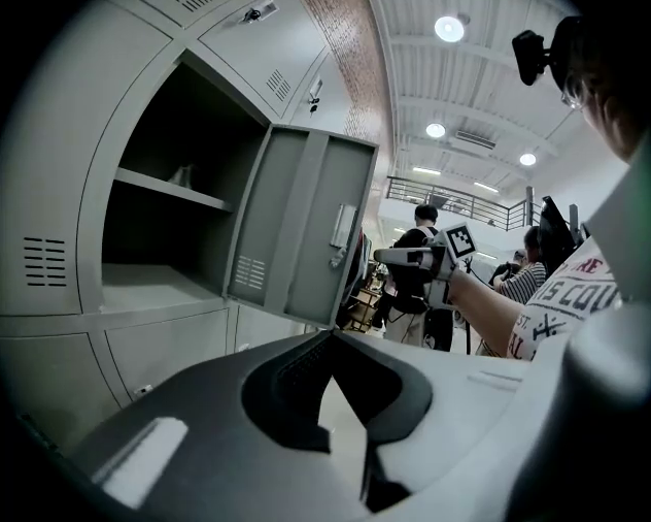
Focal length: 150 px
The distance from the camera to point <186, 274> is 340 mm.
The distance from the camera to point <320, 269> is 317 mm.
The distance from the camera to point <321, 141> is 289 mm.
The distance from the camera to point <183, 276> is 322 mm.
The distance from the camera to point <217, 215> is 343 mm.
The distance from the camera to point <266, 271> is 323 mm.
